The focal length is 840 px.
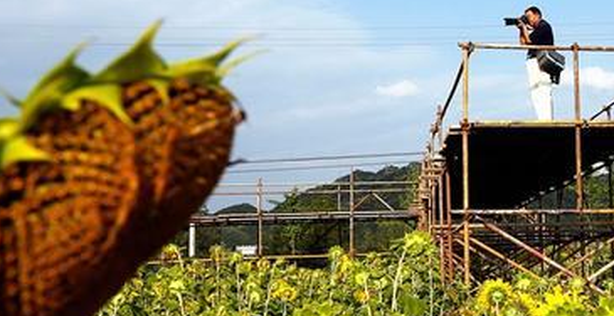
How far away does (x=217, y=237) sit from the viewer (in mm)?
29566

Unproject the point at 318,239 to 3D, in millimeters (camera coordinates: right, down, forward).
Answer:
(416, 2999, 30662)

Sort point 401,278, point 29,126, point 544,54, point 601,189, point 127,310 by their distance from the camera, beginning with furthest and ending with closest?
point 601,189 > point 544,54 > point 401,278 > point 127,310 > point 29,126

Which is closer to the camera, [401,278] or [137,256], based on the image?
[137,256]

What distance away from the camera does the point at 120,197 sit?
0.59 metres

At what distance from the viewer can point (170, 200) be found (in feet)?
2.05

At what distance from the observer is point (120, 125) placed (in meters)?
0.61

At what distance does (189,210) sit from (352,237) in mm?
21445

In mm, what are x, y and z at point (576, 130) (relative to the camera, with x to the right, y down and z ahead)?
(3702, -375, 11729)

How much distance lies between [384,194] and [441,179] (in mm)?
12204

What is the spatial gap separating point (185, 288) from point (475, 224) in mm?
6973

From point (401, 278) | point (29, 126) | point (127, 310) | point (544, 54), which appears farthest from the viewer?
point (544, 54)

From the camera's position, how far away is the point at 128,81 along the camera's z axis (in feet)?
2.03

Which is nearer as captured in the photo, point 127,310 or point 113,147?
point 113,147

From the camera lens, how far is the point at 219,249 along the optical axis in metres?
9.65

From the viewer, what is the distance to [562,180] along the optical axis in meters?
18.5

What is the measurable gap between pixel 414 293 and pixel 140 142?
7189mm

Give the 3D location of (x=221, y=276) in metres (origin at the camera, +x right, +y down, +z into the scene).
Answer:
(-0.99, 1.36, 9.55)

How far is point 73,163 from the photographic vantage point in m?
0.60

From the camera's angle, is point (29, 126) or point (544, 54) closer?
point (29, 126)

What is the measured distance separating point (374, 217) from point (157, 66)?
2260 cm

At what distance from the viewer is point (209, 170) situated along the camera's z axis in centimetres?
65

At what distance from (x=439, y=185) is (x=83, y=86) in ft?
49.5
